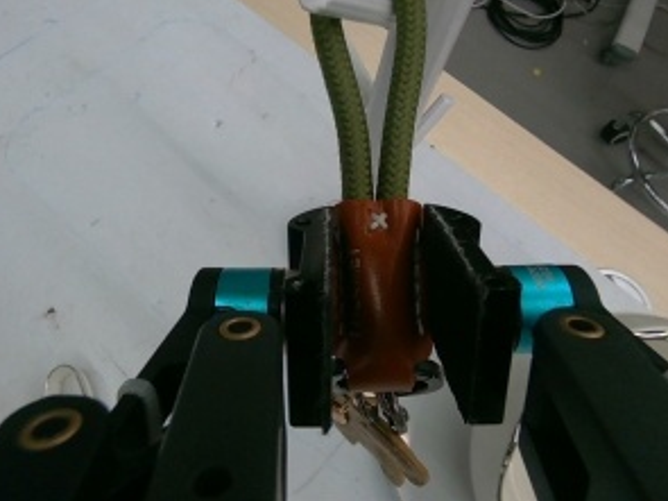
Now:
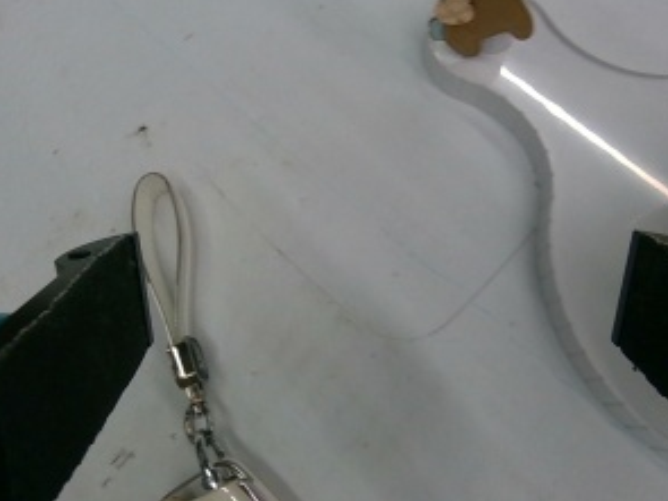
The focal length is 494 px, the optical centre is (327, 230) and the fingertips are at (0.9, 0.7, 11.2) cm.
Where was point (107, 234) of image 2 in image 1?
[15, 416]
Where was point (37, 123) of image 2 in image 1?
out of view
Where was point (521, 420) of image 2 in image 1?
out of view
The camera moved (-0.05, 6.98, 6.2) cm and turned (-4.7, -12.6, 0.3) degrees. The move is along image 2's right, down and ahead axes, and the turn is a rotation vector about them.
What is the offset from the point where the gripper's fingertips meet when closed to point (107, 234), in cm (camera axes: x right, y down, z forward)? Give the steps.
Same point in image 1: (15, 416)
Lens distortion: small
With the camera's turn undone = (15, 416) rotated by (4.7, 12.6, -0.3) degrees = (157, 356)
Parallax in y = 356 - 234 = 122 px
Pixels from centre = 356 - 230 = 126 px
Depth = (focal length · move down - pixels from centre · move ahead) / parallax = (494 · 6.98 - 126 · 6.2) / 122 = (3448.12 - 781.2) / 122 = 2666.92 / 122 = 21.9 cm
Right of the camera = (x - centre x) · depth / focal length = (107 - 327) · 21.9 / 494 = -9.8 cm
Down from the camera = (y - centre y) · depth / focal length = (234 - 230) · 21.9 / 494 = 0.2 cm
Offset = (right, down, depth) - fingertips = (-9.8, 0.2, 21.9) - (0.9, 0.7, 11.2) = (-10.7, -0.5, 10.7) cm
Is that point where the fingertips would close? no
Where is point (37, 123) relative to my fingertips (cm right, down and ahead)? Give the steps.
Same point in image 1: out of view, so can't triangulate
Depth ≈ 24.2 cm
Right of the camera ≈ -14.4 cm
Down from the camera ≈ -5.3 cm
Offset = (right, down, depth) - fingertips = (-14.4, -5.3, 24.2) - (0.9, 0.7, 11.2) = (-15.3, -6.0, 13.0) cm
Is that point where the fingertips would close? no
